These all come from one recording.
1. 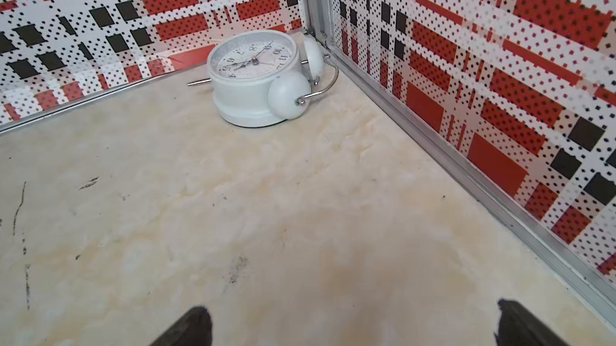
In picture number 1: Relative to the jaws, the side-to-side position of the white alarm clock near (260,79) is 96 millimeters left.
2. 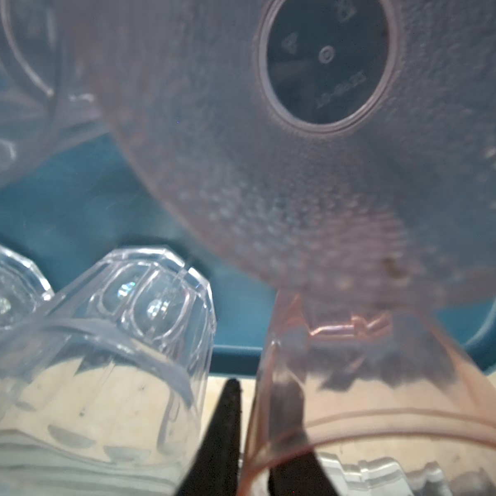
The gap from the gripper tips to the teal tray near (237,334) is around 61 millimeters.
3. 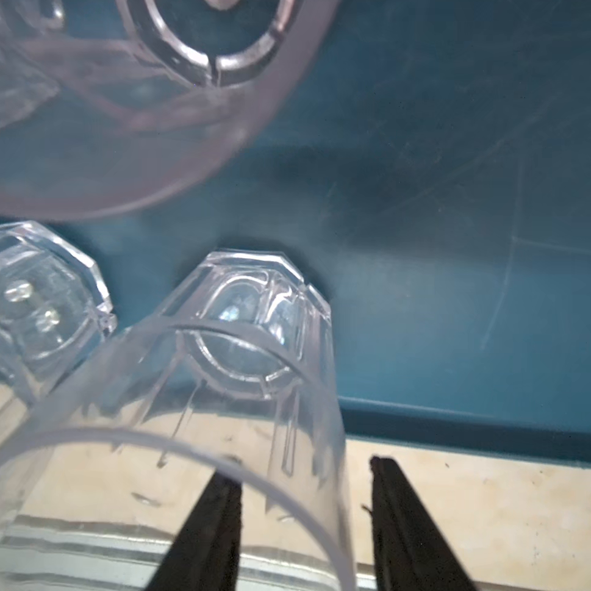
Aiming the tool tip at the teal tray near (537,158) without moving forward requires 77 millimeters right and 57 millimeters up.
